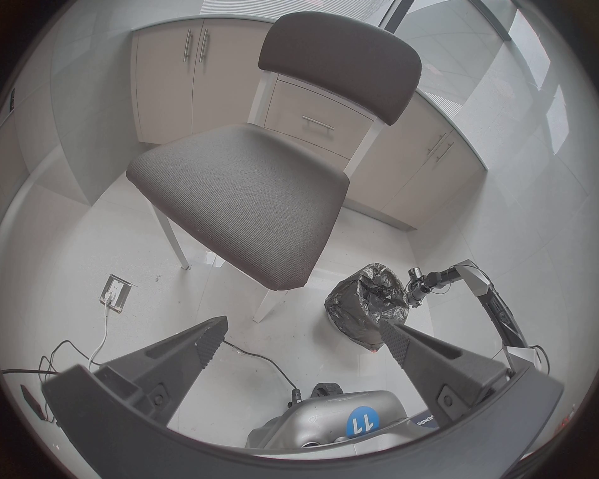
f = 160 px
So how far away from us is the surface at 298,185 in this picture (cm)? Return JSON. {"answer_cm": 29.2}
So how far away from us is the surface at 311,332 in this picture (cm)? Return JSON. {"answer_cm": 57.5}
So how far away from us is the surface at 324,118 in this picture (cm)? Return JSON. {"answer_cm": 61.5}
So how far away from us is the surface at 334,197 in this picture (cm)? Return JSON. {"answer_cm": 31.6}
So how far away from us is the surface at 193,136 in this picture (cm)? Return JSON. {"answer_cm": 26.9}
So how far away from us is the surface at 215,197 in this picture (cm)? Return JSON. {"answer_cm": 20.3}
